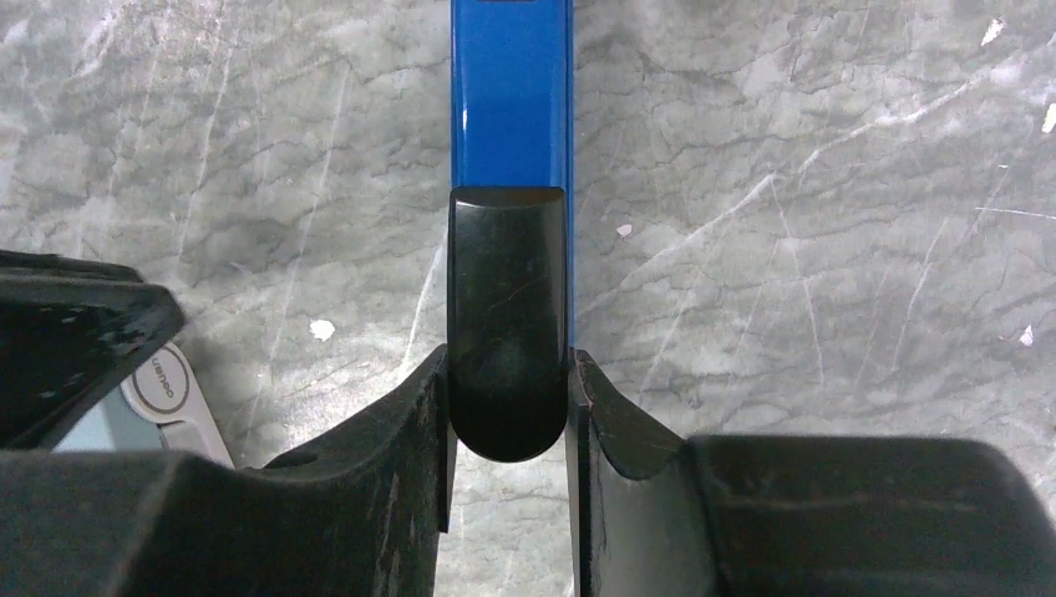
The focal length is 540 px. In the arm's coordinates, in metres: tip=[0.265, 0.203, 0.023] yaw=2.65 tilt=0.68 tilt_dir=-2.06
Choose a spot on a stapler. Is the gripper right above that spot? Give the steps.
Stapler: pixel (511, 87)
Spot straight below the gripper: (516, 363)
Gap right in the image ≈ 0.001 m
Gap up in the image ≈ 0.068 m
Image right, in the arm's axes = (cos(yaw), sin(yaw)) = (cos(2.65), sin(2.65)) = (-0.882, 0.472)
Image up, in the arm's axes = (-sin(yaw), cos(yaw)) = (-0.472, -0.882)
Move = gap right · image right + gap up · image up = 0.001 · (-0.882, 0.472) + 0.068 · (-0.472, -0.882) = (-0.033, -0.060) m
Target = tip + move = (0.265, 0.203) + (-0.033, -0.060) = (0.232, 0.143) m
Length of the move = √((-0.033)² + (-0.060)²) = 0.068 m
Lined up (within 0.02 m)? 0.068 ≥ 0.02, so no
